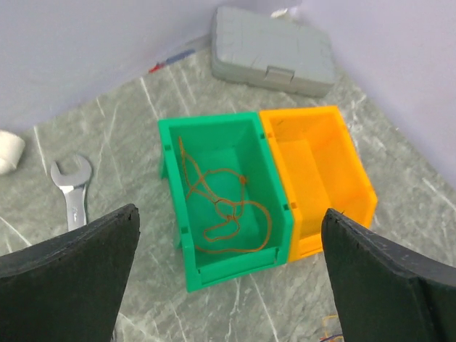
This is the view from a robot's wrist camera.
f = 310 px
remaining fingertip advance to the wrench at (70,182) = 13.5 centimeters
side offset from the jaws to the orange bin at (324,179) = 12.3 centimeters to the right
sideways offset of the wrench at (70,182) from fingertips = 19.3 centimeters to the left
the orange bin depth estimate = 46.1 centimeters
